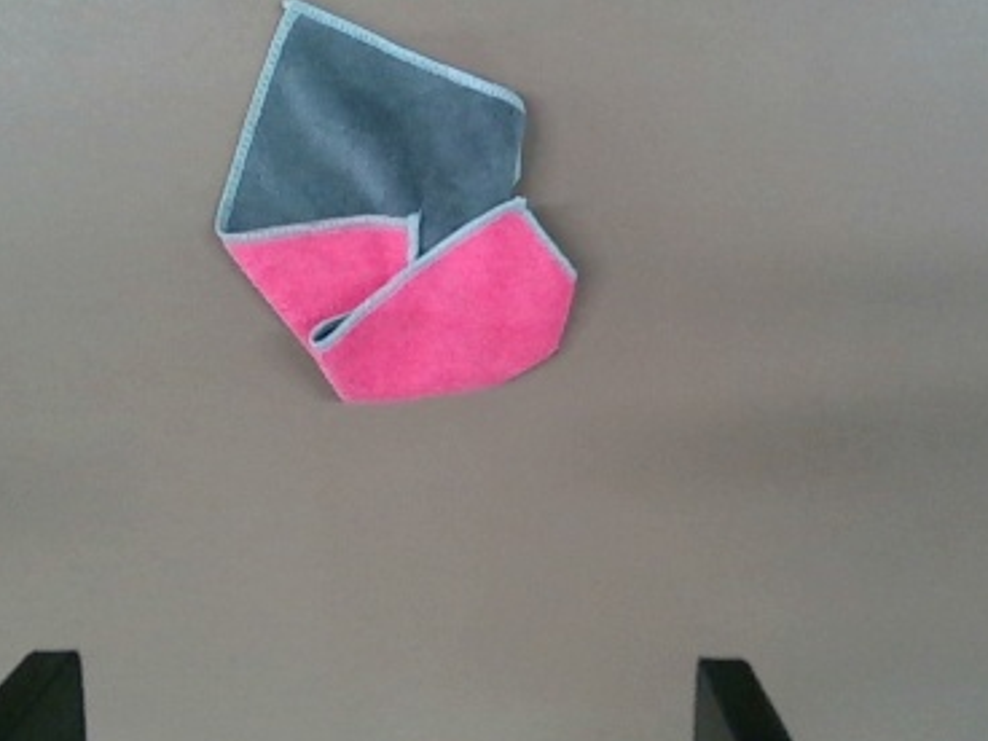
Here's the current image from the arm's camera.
Grasp planning: width of the towel?
[A] 39 centimetres
[B] 19 centimetres
[B]
